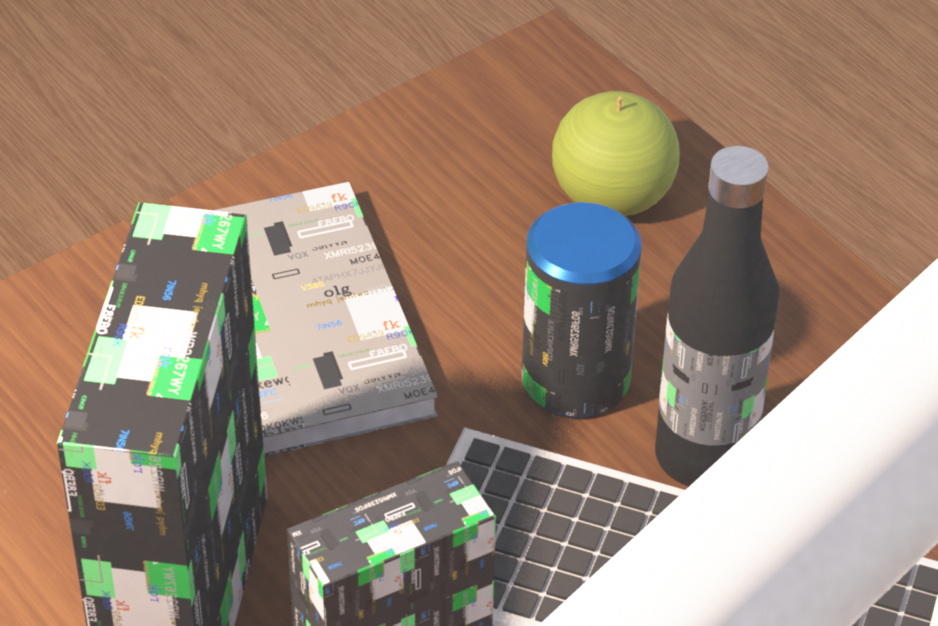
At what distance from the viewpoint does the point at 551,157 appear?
5.529 feet

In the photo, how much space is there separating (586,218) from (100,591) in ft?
1.213

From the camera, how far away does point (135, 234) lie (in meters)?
1.303

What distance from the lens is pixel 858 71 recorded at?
9.831 feet

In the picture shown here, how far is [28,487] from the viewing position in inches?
58.47

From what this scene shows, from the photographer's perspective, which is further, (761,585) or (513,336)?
(513,336)

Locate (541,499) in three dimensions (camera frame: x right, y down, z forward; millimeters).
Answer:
(41, 107, 1461)

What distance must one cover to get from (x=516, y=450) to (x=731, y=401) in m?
0.135

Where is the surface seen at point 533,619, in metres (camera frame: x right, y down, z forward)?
(0.036, 0.169, 1.406)

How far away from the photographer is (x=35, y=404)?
153.0 cm

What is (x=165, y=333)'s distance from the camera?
1256mm

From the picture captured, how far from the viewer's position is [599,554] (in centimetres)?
143.8

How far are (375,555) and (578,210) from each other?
0.319 m

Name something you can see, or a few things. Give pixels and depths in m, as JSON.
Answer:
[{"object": "box", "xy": [168, 428], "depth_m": 1.213}, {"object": "can", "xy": [580, 308], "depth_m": 1.455}]

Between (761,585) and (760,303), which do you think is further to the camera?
(760,303)

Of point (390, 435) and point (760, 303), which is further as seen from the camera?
point (390, 435)

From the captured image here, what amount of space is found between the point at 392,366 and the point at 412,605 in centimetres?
28.6

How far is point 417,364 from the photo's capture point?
5.023 feet
